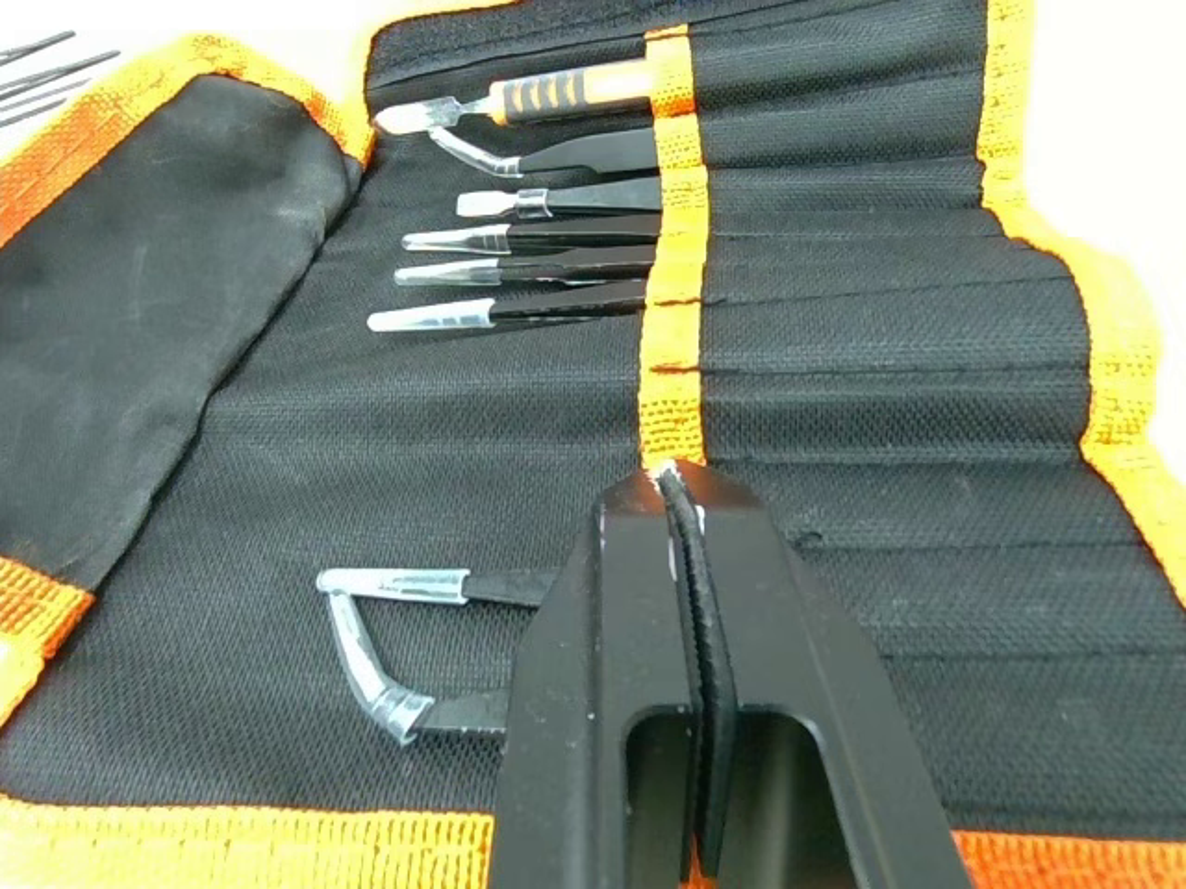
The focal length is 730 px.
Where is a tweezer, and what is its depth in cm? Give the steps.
Location: (632, 195)
Edges: (456, 204), (659, 194)
Apparent size = sqrt((659 - 456)^2 + (204 - 194)^2) = 203 px
Actual size ≈ 4.9 cm
Distance from the camera = focal length * actual size / apparent size = 730 * 4.9 / 203 = 17.6 cm
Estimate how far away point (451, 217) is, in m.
0.177
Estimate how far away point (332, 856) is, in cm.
8.5
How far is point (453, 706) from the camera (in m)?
0.094
